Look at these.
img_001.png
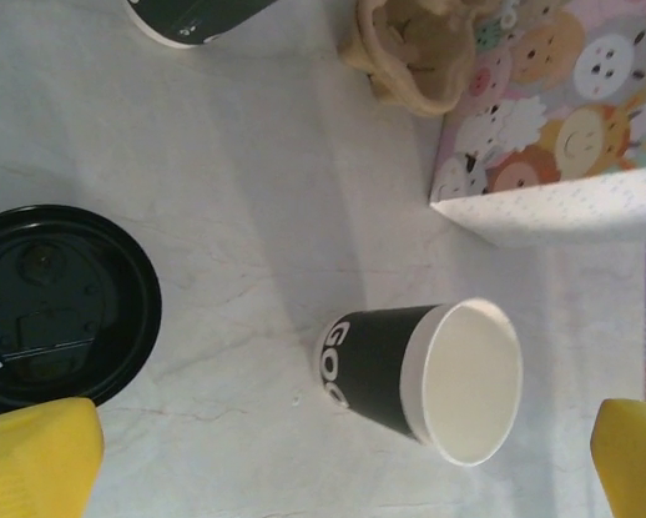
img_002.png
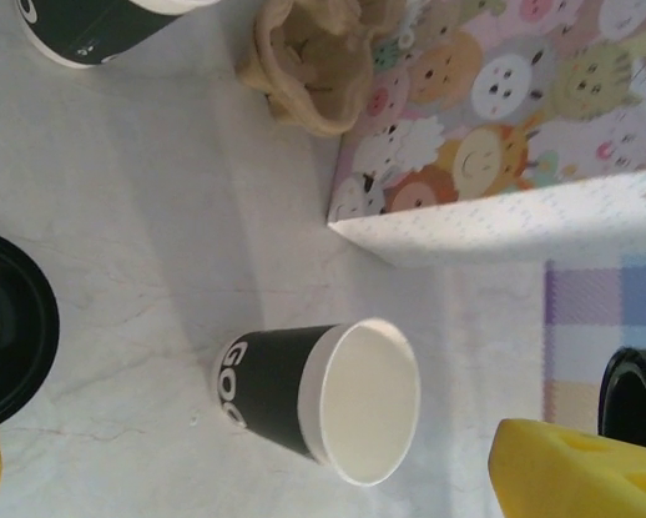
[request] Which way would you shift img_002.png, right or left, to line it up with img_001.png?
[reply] right
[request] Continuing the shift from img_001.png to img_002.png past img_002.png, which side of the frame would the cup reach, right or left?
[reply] left
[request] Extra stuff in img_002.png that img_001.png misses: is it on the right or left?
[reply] right
